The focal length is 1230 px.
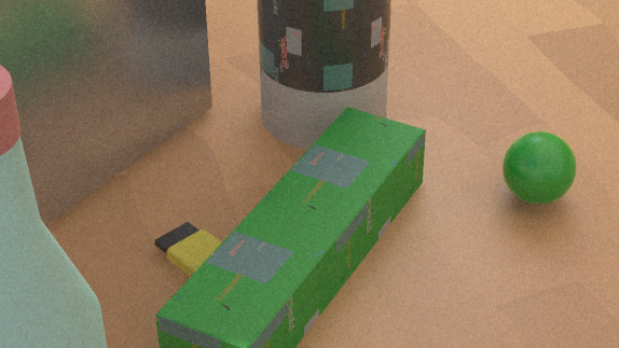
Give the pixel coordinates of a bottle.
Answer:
[3,298]

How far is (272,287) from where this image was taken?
0.567 meters

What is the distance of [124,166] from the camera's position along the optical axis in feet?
2.290

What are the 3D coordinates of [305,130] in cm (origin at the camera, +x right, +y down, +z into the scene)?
(-0.2, -2.5, 71.1)

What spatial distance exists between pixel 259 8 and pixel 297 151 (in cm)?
8.6

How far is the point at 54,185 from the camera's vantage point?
2.146 feet

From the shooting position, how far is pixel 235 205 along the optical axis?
67.7 cm

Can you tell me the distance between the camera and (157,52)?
2.251 ft

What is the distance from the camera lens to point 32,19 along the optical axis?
59.7 centimetres

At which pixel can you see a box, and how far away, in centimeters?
[290,256], 58.4 centimeters

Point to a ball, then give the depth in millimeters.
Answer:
(539, 167), 649 millimeters

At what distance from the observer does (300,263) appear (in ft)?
1.903

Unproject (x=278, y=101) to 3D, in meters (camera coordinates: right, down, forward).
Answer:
(-0.018, -0.042, 0.710)

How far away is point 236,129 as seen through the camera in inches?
28.93
